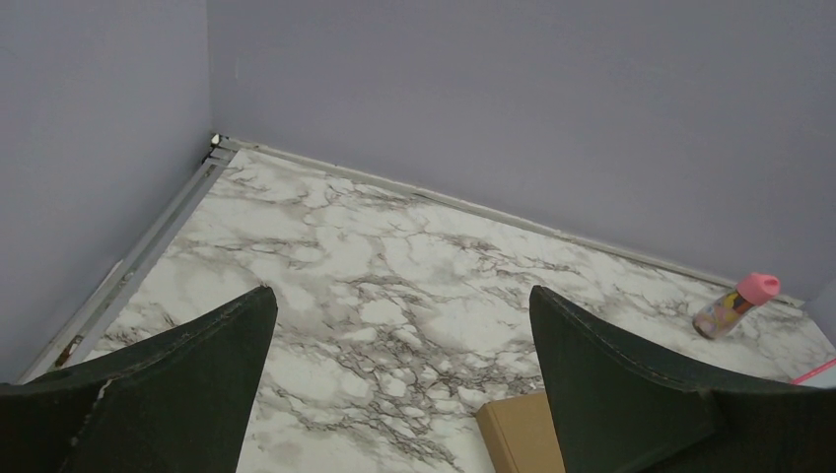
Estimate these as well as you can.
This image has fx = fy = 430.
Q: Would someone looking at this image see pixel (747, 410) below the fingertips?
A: Yes.
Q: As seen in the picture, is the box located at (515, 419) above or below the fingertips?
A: Below.
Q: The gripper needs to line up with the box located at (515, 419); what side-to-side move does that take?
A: 0.104 meters right.
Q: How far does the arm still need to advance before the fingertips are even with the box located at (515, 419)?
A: 0.060 meters.
